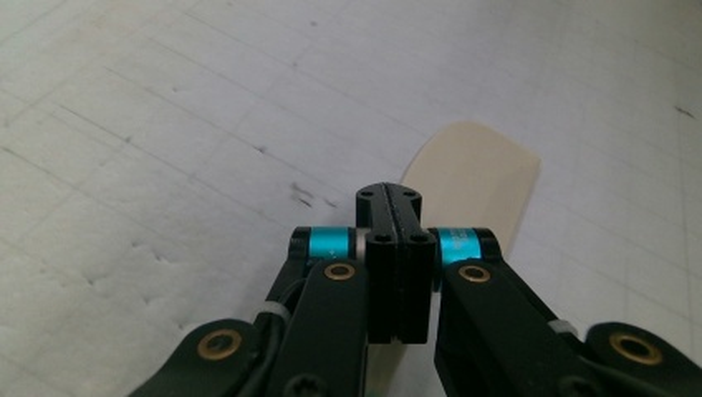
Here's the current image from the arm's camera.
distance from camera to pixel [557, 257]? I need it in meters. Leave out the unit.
0.123
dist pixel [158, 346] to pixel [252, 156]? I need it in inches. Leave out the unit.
2.4
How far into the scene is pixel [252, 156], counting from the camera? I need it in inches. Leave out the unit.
4.6
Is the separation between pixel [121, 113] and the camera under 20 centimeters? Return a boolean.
true
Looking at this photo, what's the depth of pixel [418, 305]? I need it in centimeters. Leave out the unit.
7.6
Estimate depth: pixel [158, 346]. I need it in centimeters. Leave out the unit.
8.7
